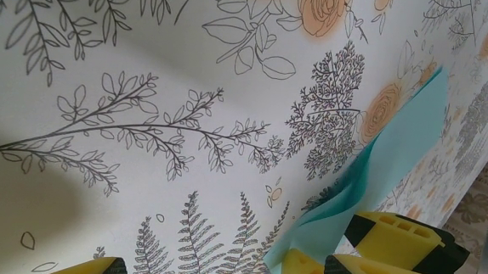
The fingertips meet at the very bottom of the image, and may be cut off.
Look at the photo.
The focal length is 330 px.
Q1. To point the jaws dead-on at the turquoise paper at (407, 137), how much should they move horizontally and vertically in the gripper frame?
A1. You'd move 14.0 cm to the right and 2.9 cm down.

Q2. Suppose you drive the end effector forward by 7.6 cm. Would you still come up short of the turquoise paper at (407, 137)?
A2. Yes.

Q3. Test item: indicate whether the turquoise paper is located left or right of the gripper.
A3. Right, judging by the image.

